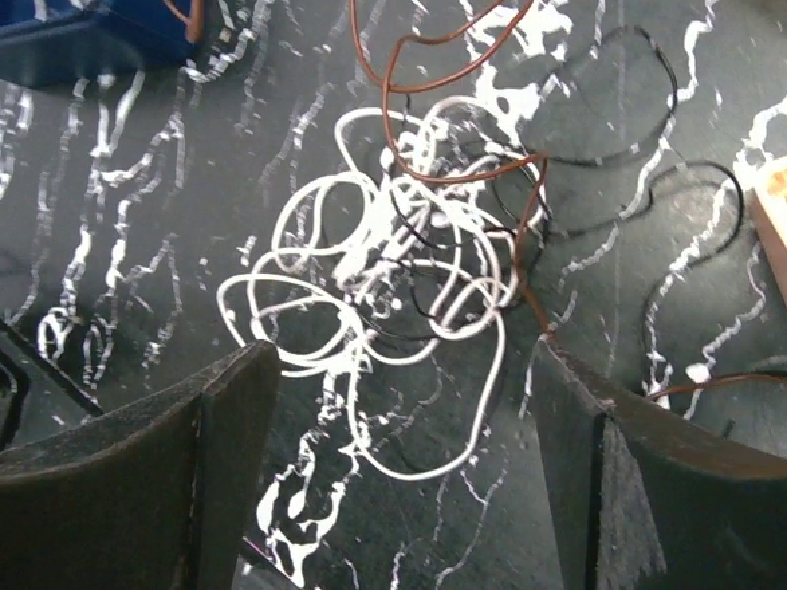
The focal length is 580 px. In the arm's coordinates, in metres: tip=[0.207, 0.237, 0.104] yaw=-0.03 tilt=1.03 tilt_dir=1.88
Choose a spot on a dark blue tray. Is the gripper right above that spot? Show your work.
Dark blue tray: pixel (124, 18)
Where the gripper would land: (518, 342)
Error right in the image ≈ -0.178 m
Error up in the image ≈ 0.154 m
Image right, in the arm's axes = (cos(yaw), sin(yaw)) = (cos(-0.03), sin(-0.03)) = (1.000, -0.030)
Image up, in the arm's axes = (-sin(yaw), cos(yaw)) = (0.030, 1.000)
Move = error right * image right + error up * image up = -0.178 * (1.000, -0.030) + 0.154 * (0.030, 1.000) = (-0.173, 0.159) m
New position = tip + move = (0.207, 0.237) + (-0.173, 0.159) = (0.034, 0.396) m
Distance to move = sqrt((-0.173)^2 + 0.159^2) = 0.235 m
Lined up (within 0.02 m)? 0.235 >= 0.02, so no
